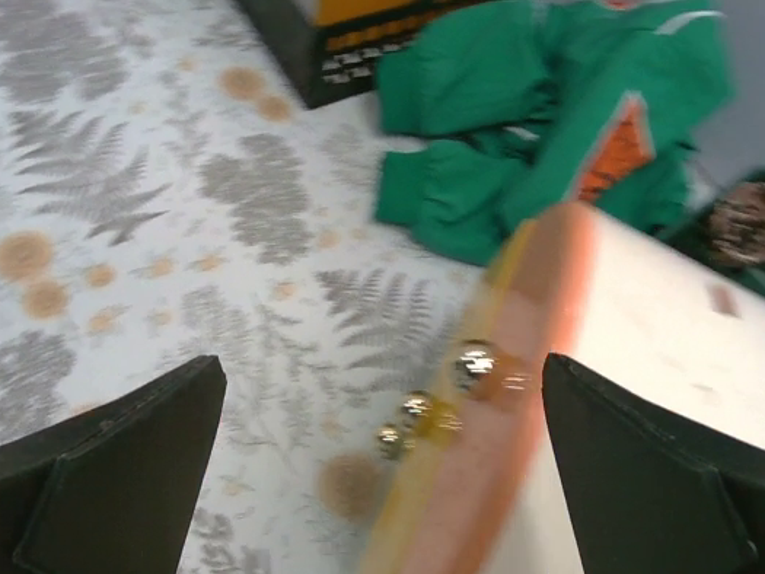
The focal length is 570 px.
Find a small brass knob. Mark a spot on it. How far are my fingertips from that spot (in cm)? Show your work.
Where the fingertips would meet: at (381, 368), depth ≈ 14.9 cm
Small brass knob: at (475, 362), depth ≈ 21.0 cm
Ahead = object depth - fingertip depth = 21.0 - 14.9 = 6.1 cm
Right of the fingertips ≈ 3.4 cm
Down from the fingertips ≈ 0.5 cm
Distance = sqrt(ahead^2 + right^2 + down^2) = sqrt(6.1^2 + 3.4^2 + 0.5^2) = 7.0 cm
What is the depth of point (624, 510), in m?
0.098
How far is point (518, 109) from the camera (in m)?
0.498
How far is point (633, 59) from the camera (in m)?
0.438
